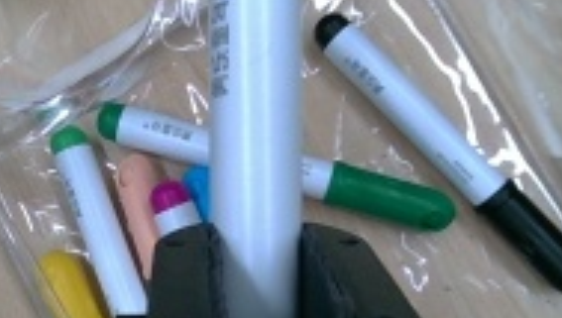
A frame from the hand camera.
The spot at pixel column 31, row 167: less than 20 inches from camera? Answer yes or no.
=> Yes
Looking at this photo, what's the depth of the spot at pixel column 471, row 84? A rough figure will do.
=> About 10 inches
i need the depth for the spot at pixel column 432, row 46
A rough figure will do.
=> About 10 inches
How far do you reckon the spot at pixel column 111, row 25 is from the spot at pixel column 1, row 197? A rough figure will do.
=> About 3 inches
